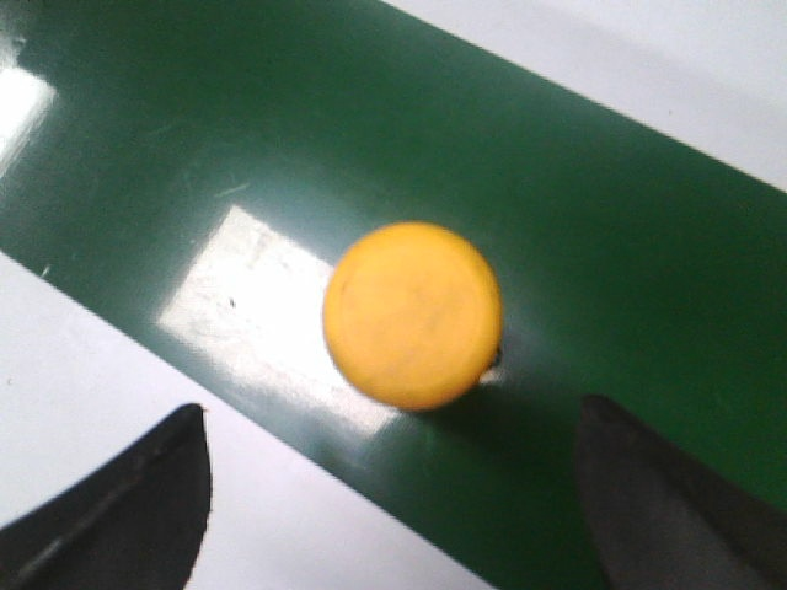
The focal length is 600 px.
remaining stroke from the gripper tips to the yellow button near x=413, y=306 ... 0.4 in
